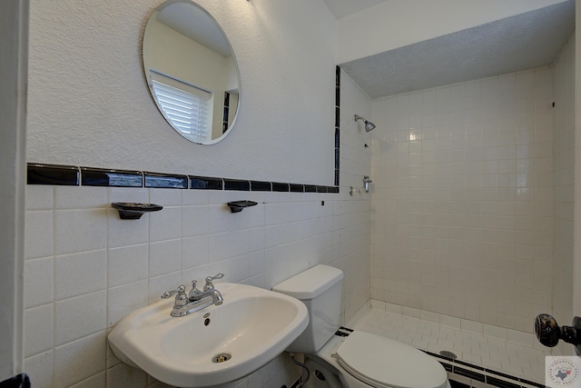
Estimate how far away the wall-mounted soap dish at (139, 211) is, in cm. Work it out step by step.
Endpoints: (111, 207), (163, 207)
True size ≈ 14.8 cm
Size in pixels = 163 - 111 = 52 px
Focal length ≈ 270 px
Depth = focal length * true size / size in pixels = 270 * 14.8 / 52 = 76.8 cm
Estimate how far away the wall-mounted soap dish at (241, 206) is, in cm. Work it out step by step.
Endpoints: (228, 206), (258, 203)
True size ≈ 12.9 cm
Size in pixels = sqrt((258 - 228)^2 + (206 - 203)^2) = 30 px
Depth = focal length * true size / size in pixels = 270 * 12.9 / 30 = 116.1 cm
